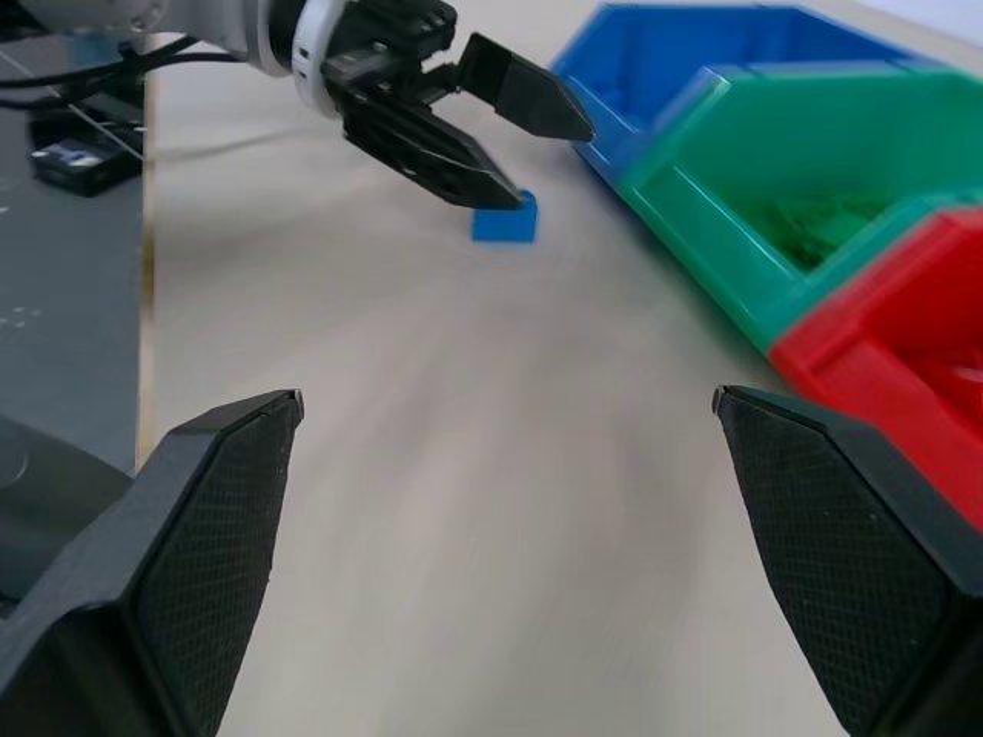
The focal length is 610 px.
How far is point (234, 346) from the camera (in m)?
0.23
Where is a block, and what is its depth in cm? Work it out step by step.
Pixel: (504, 223)
Edges: (472, 216), (539, 216)
Size in pixels = 539 − 472 = 67 px
True size ≈ 3.2 cm
Distance = focal length × true size ÷ size in pixels = 610 × 3.2 ÷ 67 = 29.1 cm
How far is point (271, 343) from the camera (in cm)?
23.4
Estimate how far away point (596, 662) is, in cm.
15.4
